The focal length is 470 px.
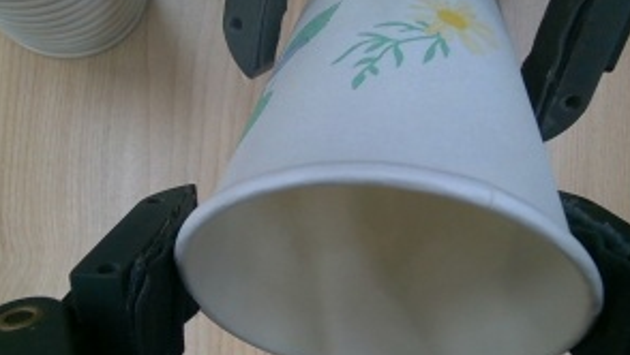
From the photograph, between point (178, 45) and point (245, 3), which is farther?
point (178, 45)

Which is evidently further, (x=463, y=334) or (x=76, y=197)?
(x=76, y=197)

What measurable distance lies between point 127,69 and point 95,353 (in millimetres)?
178

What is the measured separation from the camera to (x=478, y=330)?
0.09 meters

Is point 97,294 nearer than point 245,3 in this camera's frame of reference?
Yes

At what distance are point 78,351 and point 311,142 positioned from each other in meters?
0.04

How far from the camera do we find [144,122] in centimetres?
21.7

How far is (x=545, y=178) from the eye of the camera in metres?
0.07

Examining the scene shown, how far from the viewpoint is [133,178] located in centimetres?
21.4

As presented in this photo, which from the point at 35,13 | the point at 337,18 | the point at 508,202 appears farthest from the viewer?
the point at 35,13

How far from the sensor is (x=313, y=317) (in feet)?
0.31

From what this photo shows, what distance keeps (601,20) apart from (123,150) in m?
0.19

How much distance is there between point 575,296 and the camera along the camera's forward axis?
7.3 cm

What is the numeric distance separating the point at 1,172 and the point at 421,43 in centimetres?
20.8

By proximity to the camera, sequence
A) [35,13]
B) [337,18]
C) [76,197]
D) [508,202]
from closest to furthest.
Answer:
[508,202] → [337,18] → [35,13] → [76,197]

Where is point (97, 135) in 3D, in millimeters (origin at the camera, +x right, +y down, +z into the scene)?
(-100, -19, 214)

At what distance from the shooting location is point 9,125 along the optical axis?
0.691 feet

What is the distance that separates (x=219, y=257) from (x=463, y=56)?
54 mm

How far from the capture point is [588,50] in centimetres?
9.9

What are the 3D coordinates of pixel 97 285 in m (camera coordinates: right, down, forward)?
(-0.031, 0.015, 0.065)

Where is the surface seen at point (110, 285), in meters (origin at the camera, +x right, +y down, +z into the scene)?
(-0.029, 0.015, 0.065)

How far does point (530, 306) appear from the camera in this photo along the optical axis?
3.23 inches
